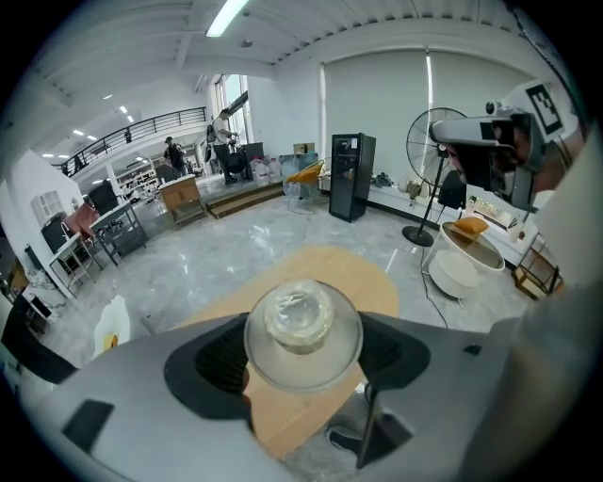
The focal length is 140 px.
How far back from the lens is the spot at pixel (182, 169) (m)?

3.07

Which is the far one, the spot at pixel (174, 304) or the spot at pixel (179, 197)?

spot at pixel (179, 197)

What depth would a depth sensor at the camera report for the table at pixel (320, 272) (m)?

0.58

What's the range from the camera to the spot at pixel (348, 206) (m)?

1.79

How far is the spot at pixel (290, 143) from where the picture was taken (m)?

2.85

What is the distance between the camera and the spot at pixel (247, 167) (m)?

3.22

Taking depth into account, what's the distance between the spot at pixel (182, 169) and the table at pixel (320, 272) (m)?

4.75

